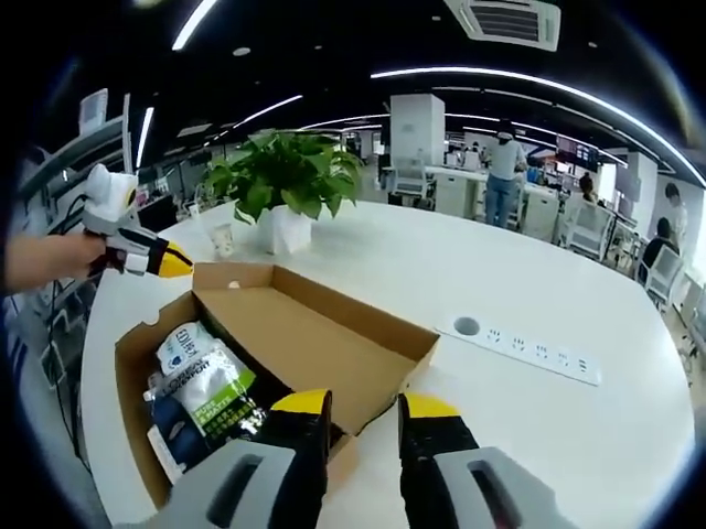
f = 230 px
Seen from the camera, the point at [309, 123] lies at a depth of 504 centimetres.
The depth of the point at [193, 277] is 27 centimetres.
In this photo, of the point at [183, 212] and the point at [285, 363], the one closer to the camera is the point at [285, 363].
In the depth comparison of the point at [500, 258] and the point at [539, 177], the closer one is the point at [500, 258].
